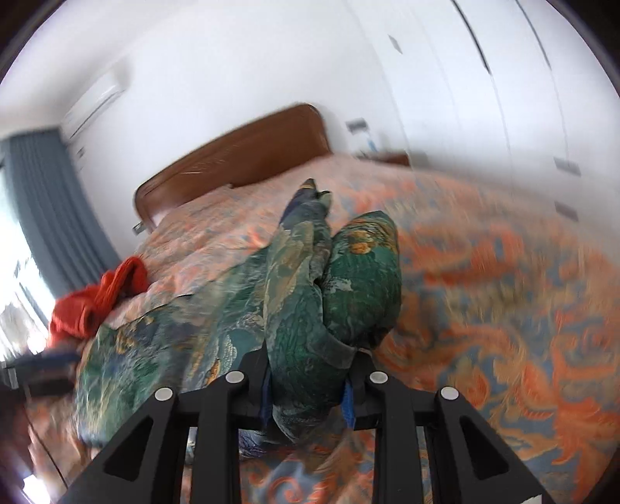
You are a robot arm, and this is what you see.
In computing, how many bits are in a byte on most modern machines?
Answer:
Eight bits
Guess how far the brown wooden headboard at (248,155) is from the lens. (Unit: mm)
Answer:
1636
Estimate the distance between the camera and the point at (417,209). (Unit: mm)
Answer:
369
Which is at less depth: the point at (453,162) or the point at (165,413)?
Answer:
point at (165,413)
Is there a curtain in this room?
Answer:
Yes, there is.
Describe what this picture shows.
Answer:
A gripper with black fingers is at a bed with a patterned orange and blue cover, holding up a bunched dark green patterned cloth, with a red cloth, a wooden headboard and a curtain further back.
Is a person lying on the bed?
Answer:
No, nobody is.
